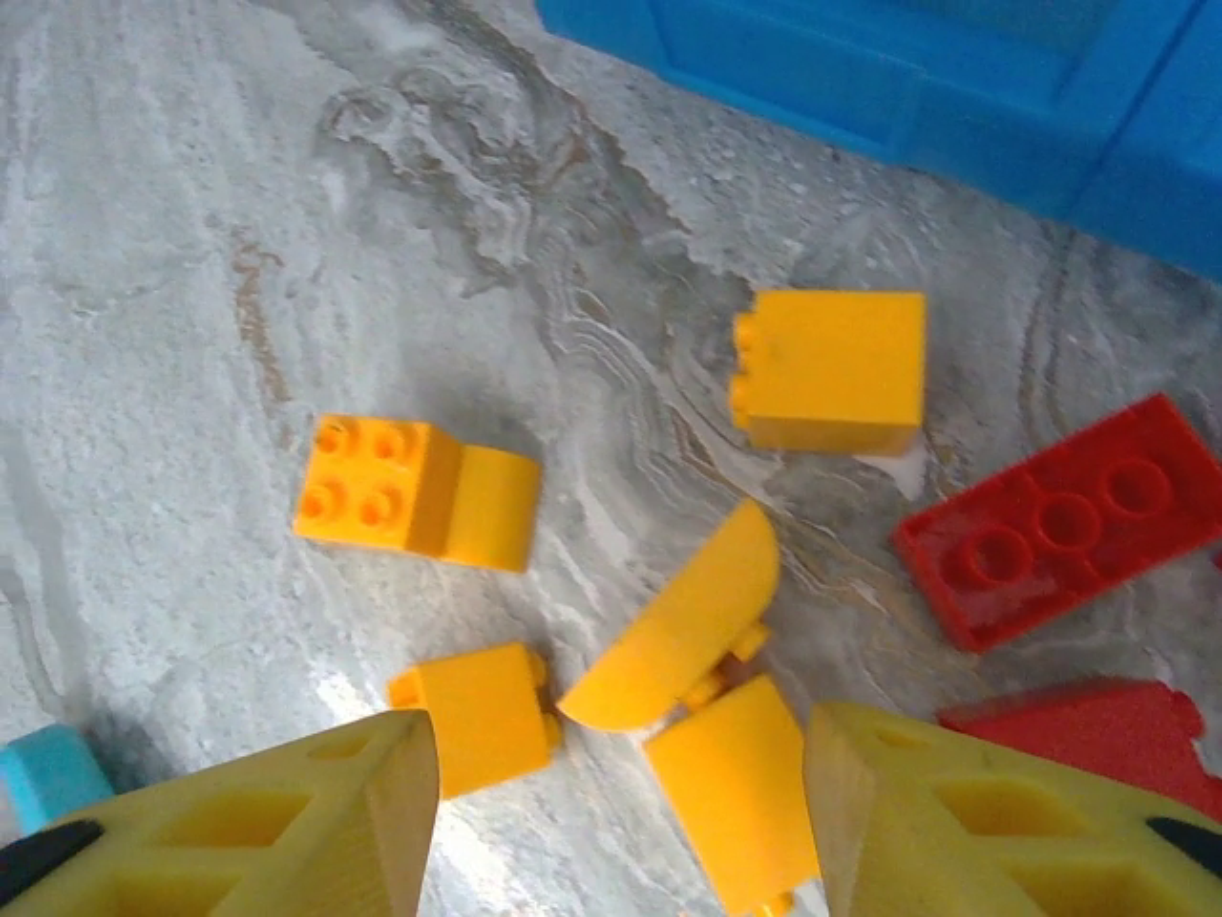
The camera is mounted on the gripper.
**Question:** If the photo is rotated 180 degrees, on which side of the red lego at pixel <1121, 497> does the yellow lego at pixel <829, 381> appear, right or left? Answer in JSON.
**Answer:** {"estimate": "right"}

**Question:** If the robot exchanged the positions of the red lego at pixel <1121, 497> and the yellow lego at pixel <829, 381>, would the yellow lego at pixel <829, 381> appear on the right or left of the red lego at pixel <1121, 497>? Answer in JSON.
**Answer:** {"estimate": "right"}

